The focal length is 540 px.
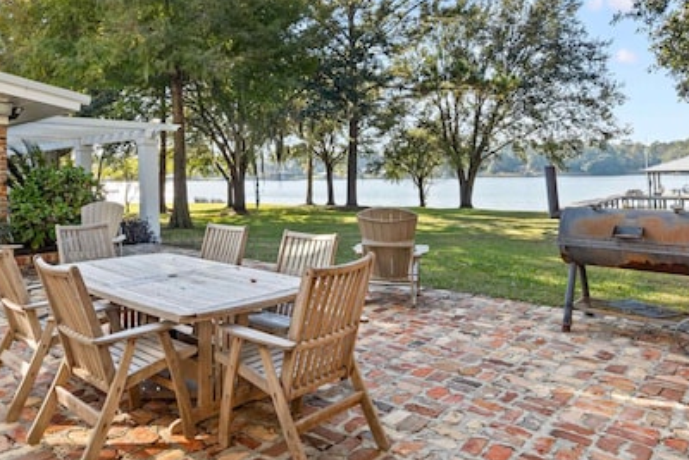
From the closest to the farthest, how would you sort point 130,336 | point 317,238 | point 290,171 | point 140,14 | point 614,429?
point 130,336
point 614,429
point 317,238
point 140,14
point 290,171

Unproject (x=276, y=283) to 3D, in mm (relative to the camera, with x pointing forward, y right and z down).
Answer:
(3433, -446, 335)

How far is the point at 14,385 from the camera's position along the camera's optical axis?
11.3 feet

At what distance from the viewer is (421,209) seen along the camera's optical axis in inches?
829

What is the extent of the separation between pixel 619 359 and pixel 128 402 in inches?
143

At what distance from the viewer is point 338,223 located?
51.2ft

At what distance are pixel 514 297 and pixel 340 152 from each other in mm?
20489

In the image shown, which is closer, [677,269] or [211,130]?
[677,269]

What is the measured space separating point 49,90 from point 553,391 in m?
6.71

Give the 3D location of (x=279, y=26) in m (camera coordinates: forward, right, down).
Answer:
(12.29, -1.53, -4.77)

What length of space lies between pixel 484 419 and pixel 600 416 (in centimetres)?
70

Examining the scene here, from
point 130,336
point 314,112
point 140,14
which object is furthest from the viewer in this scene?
point 314,112

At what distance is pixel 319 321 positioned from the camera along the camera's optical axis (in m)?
2.62

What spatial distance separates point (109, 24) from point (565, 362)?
10311 mm

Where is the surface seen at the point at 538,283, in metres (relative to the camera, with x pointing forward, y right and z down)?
(7.41, 2.40, 0.66)

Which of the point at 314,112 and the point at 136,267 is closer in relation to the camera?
the point at 136,267

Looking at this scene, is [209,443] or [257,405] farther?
[257,405]

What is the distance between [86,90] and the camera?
1370 cm

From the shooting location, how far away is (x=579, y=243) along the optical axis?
501 centimetres

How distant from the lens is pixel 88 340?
2.48m

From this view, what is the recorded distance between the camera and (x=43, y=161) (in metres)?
8.97

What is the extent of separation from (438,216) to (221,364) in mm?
16063

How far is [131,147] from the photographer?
70.0 ft
